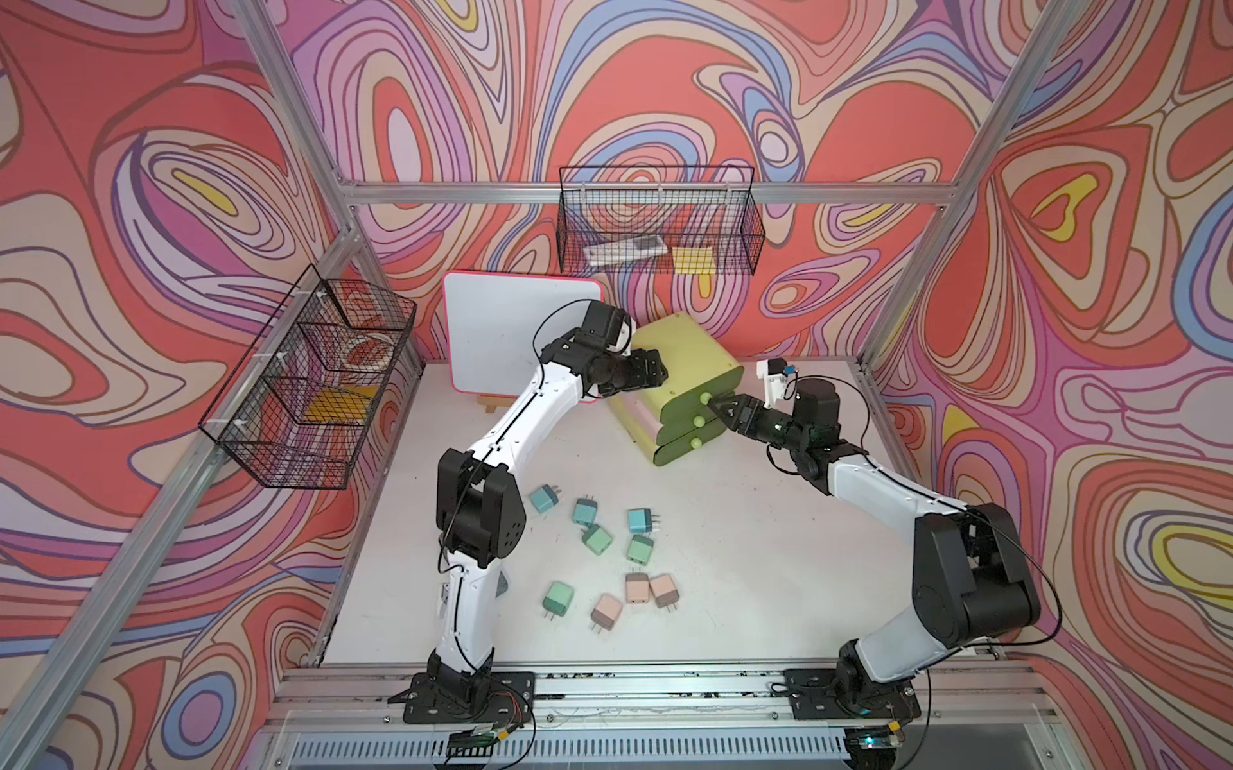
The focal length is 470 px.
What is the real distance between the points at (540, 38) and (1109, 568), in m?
1.139
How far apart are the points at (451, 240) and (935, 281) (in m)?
1.035
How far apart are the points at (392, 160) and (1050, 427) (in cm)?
119.8
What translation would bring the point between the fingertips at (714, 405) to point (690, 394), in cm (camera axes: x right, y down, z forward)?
-4.6, -1.9, -1.0
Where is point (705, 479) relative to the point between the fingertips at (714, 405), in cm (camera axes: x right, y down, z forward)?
0.8, 16.0, 13.8
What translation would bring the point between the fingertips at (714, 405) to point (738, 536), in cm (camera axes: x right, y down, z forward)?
5.5, 25.8, 4.2
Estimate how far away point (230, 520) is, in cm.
67.8
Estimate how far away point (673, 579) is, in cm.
86.4
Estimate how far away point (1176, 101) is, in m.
0.563
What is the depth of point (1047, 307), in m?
0.730
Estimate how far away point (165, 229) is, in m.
0.577
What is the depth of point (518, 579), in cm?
86.8
